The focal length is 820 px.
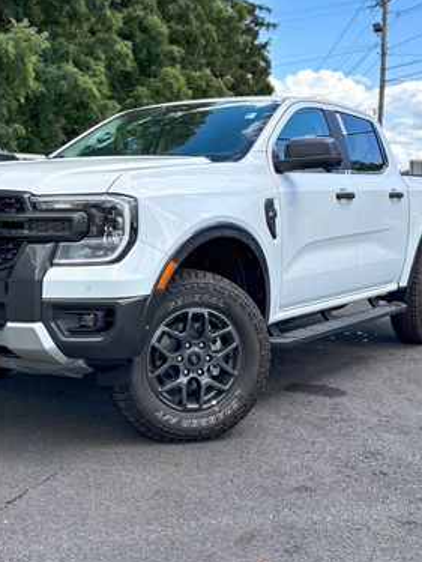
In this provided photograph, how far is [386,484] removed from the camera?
12.4ft

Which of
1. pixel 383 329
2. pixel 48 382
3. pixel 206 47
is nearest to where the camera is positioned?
pixel 48 382

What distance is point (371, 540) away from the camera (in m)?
3.19

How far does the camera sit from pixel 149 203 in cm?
383

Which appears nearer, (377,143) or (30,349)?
(30,349)

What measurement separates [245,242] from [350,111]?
2.23m

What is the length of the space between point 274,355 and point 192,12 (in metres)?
23.0

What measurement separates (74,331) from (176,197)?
83cm

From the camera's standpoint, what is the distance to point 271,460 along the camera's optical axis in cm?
400

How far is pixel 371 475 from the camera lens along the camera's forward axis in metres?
3.87

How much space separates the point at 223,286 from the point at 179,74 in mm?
21821

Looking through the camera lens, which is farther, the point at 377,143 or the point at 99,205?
the point at 377,143

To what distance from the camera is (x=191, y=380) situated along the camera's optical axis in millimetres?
4109

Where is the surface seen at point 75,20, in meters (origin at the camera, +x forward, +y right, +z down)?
(21.23, -3.56, -6.88)

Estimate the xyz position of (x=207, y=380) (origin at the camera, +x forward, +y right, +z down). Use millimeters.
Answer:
(4142, -17, 494)

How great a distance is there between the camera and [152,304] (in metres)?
3.80

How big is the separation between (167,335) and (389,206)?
108 inches

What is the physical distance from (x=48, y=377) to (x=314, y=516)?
97.9 inches

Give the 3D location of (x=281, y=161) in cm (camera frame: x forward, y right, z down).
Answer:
(474, 40, -69)

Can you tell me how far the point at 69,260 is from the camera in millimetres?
3690

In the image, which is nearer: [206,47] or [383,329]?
[383,329]

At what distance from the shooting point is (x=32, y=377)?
5357 millimetres

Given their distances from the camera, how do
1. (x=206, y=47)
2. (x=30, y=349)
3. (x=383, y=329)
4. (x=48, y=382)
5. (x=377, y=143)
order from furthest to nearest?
1. (x=206, y=47)
2. (x=383, y=329)
3. (x=377, y=143)
4. (x=48, y=382)
5. (x=30, y=349)
